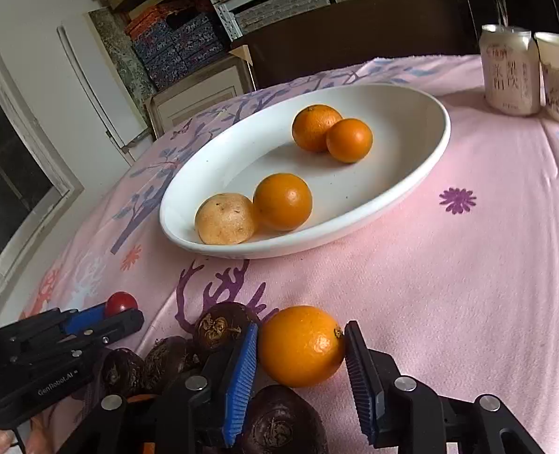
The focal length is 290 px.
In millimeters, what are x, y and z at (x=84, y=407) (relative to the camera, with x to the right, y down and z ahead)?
(-161, 137, 157)

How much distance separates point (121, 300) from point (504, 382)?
0.810 ft

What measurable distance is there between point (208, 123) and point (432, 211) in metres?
0.45

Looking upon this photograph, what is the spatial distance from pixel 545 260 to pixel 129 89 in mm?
1697

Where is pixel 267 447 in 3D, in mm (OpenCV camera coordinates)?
(-7, 83, 86)

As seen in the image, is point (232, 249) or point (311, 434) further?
point (232, 249)

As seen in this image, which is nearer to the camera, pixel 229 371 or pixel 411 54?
pixel 229 371

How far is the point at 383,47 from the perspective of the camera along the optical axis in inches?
33.15

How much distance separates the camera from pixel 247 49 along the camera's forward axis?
102.1cm

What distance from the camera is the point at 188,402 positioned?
6.5 cm

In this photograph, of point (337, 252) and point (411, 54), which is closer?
point (337, 252)

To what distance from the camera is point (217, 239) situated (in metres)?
0.18

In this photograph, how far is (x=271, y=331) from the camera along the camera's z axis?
0.11 metres

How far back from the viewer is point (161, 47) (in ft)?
3.96

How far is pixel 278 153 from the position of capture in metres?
0.29

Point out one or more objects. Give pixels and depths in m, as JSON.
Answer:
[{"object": "pink drink can", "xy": [511, 70], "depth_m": 0.172}]

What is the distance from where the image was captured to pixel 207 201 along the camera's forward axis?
0.19 meters

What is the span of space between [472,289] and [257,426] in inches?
4.61
